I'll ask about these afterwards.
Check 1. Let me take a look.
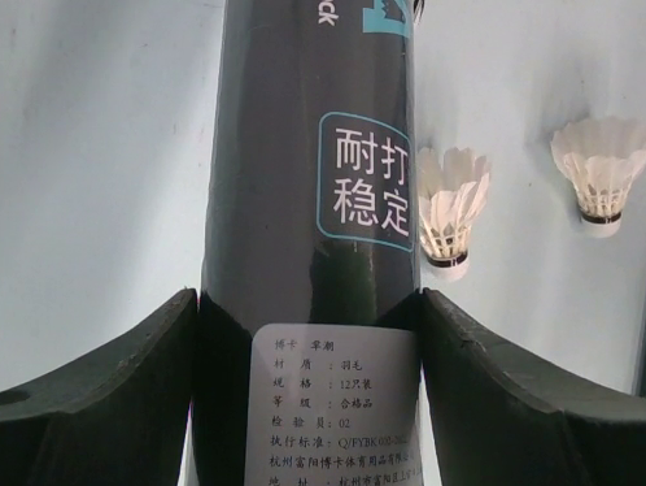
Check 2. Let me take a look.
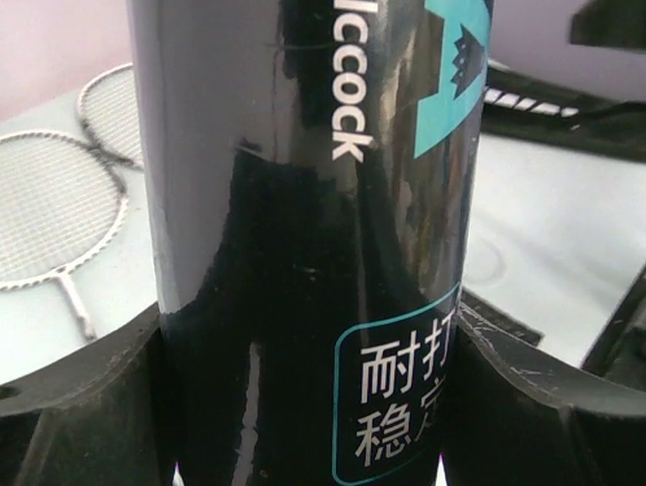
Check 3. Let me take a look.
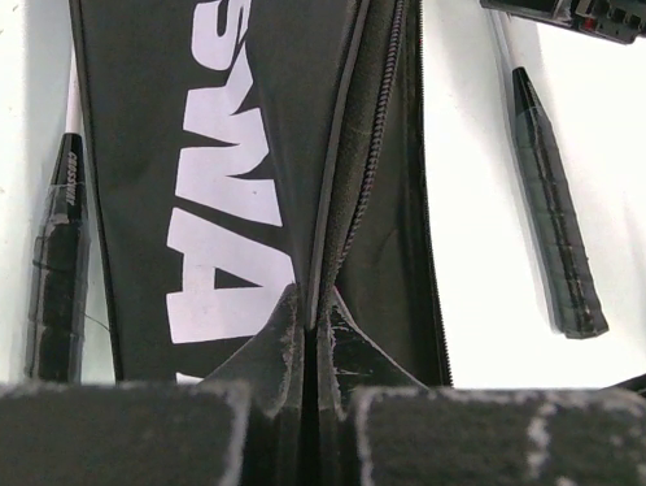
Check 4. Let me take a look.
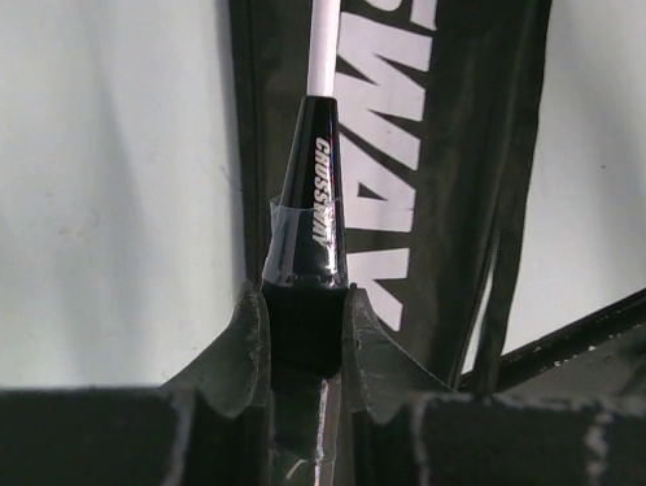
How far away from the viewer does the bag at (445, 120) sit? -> roughly 26.8 cm
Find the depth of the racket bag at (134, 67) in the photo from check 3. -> roughly 24.3 cm
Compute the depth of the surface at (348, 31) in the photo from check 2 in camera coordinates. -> roughly 7.0 cm
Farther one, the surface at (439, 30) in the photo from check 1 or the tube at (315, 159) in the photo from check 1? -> the surface at (439, 30) in the photo from check 1
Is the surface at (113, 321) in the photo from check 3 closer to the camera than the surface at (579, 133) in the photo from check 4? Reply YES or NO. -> YES
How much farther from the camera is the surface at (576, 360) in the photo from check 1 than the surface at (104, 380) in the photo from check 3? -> 14.9 cm
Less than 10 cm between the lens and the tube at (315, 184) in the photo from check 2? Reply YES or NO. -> YES
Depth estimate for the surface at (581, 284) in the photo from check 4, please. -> roughly 35.7 cm
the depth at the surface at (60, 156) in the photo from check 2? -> roughly 60.8 cm
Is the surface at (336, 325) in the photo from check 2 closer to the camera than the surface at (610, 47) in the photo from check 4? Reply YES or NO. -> YES
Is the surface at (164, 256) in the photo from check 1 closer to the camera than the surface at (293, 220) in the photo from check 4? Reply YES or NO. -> NO
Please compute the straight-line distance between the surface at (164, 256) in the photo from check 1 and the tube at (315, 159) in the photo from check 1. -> roughly 17.7 cm
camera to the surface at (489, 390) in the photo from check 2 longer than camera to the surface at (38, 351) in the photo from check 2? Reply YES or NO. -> NO
